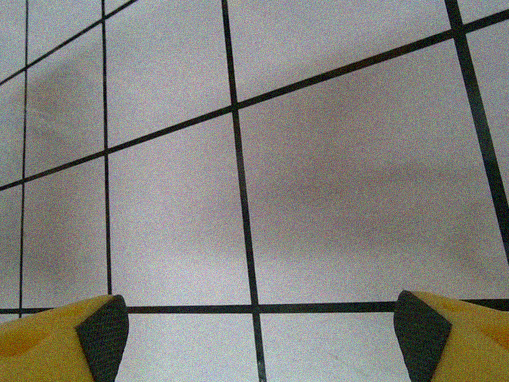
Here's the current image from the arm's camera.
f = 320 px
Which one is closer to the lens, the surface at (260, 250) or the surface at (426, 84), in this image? surface at (426, 84)
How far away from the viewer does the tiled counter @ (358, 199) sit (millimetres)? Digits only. 130
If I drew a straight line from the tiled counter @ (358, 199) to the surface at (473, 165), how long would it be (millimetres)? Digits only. 42
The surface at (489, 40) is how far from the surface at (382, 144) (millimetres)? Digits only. 52
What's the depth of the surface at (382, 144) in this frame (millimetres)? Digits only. 128
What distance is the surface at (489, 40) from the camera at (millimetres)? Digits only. 114
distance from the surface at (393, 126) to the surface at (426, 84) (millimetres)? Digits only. 20
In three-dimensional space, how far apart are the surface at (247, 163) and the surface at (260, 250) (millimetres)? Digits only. 43
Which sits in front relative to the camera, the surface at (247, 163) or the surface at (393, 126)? surface at (393, 126)
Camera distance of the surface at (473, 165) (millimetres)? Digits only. 112
